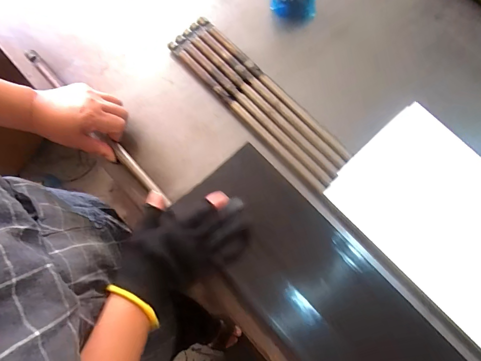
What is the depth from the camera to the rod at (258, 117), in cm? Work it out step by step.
Opposite edges: (174, 42), (325, 187)
Real size across the line of sight: about 32.9 cm
Size in the image = sqrt((325 - 174)^2 + (187 - 42)^2) = 209 px
Focal length: about 310 px
Depth = focal length * real size / size in the image = 310 * 32.9 / 209 = 48.8 cm
